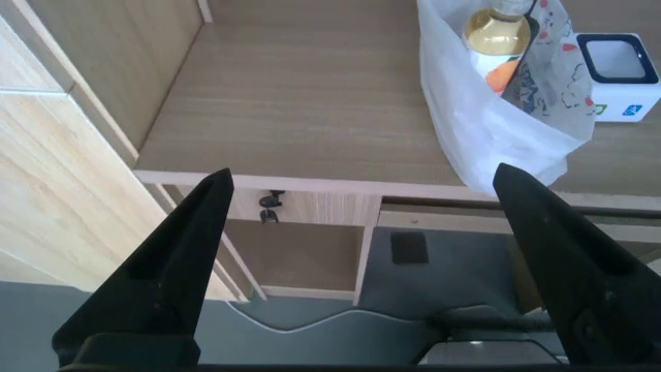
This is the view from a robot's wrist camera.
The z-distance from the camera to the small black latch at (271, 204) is 455 millimetres.
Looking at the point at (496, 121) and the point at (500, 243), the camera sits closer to the point at (496, 121).
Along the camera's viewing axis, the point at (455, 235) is 1132 millimetres out.
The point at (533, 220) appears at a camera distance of 107 millimetres.
